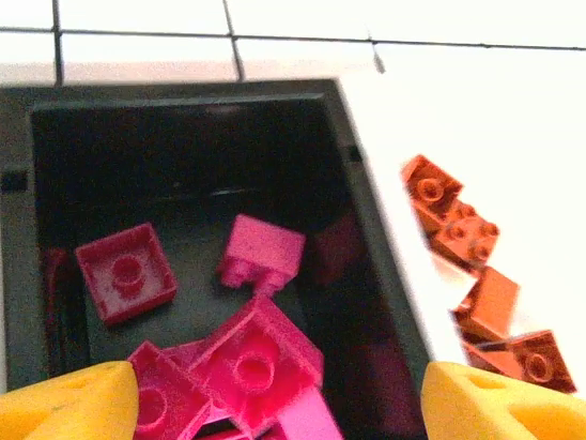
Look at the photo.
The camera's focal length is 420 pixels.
### to get to the black bin seen at (x=15, y=130), which way does the gripper go and how far on each axis
No need to be exact.
8 cm left, 4 cm up, 6 cm forward.

### Suppose you drive the end effector forward by 22 cm. Would you still come up short of the orange-brown bricks seen at (x=465, y=242)?
No.

### Based on this wrist cam shot, is the orange-brown bricks seen at (x=465, y=242) left of where the TCP is now?
No.

